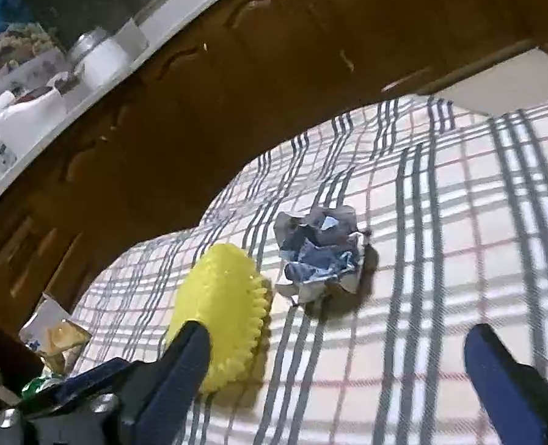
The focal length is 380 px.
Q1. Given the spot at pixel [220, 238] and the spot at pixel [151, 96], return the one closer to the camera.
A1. spot at pixel [220, 238]

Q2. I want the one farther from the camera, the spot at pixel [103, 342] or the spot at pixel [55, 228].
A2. spot at pixel [55, 228]

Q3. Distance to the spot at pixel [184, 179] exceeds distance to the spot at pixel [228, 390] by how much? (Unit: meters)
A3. 1.164

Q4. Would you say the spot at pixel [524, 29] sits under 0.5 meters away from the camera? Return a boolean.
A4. False

